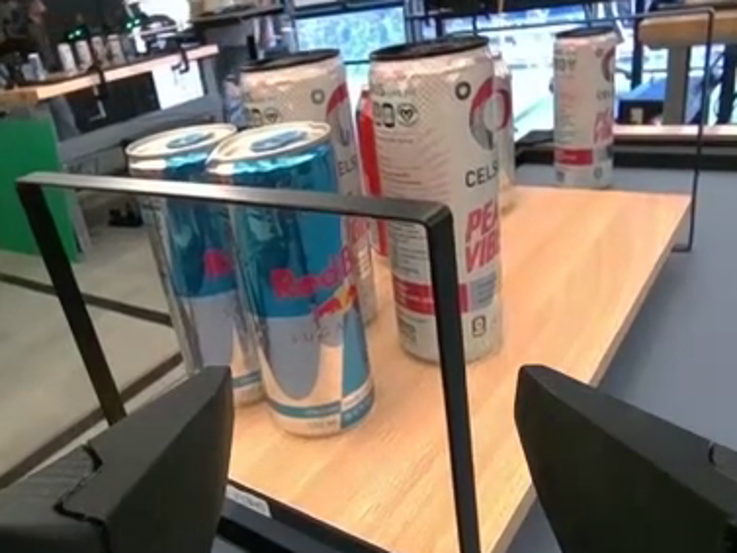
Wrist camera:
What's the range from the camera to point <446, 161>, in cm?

I'd estimate 30.0 centimeters.

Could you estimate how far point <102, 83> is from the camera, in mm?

That's 2702 millimeters.

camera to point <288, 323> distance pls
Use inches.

The camera is 10.7 inches from point <288, 323>.

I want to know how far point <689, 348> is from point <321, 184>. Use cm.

approx 28.0 centimeters

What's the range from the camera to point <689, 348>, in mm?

The camera is 405 millimeters from point <689, 348>.

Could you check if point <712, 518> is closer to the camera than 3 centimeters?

no

